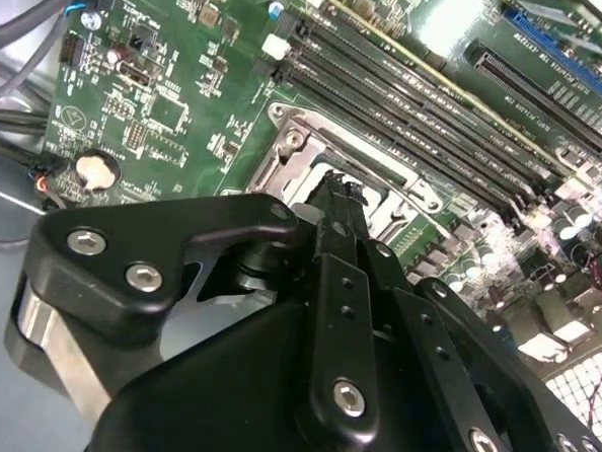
Query: Say the depth of the spot at pixel (237, 272).
(a) 0.483 metres
(b) 1.022 metres
(c) 0.108 metres
(d) 0.228 metres
Result: c
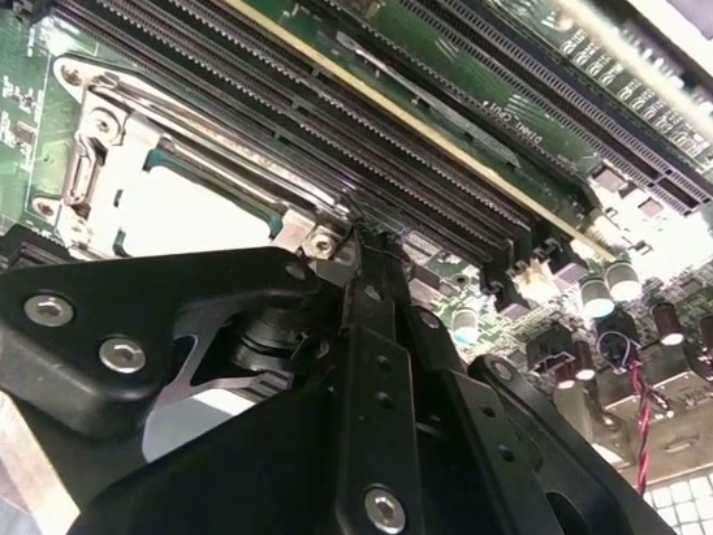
Query: Say the depth of the spot at pixel (522, 451).
(a) 0.084 metres
(b) 0.120 metres
Result: a
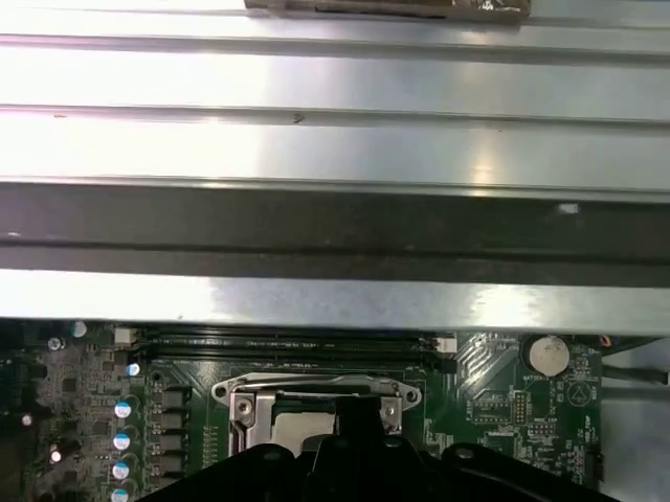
Query: Say the depth of the spot at pixel (640, 478).
(a) 1.239 metres
(b) 0.390 metres
(c) 0.219 metres
(d) 0.695 metres
Result: c
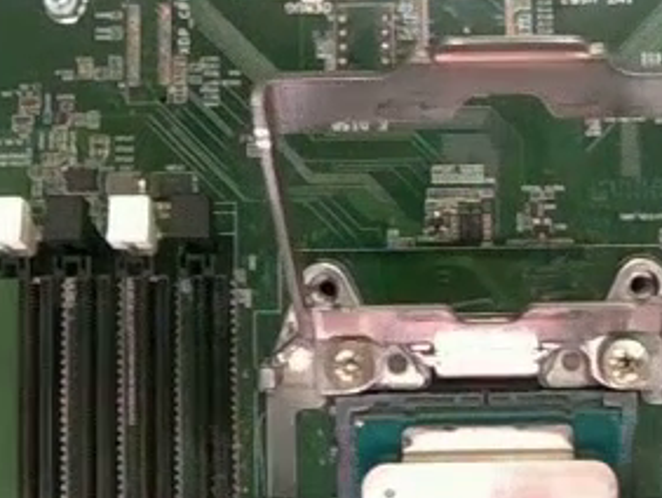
Query: Say the depth of the spot at pixel (534, 139).
(a) 0.162 metres
(b) 0.319 metres
(c) 0.115 metres
(d) 0.227 metres
Result: a
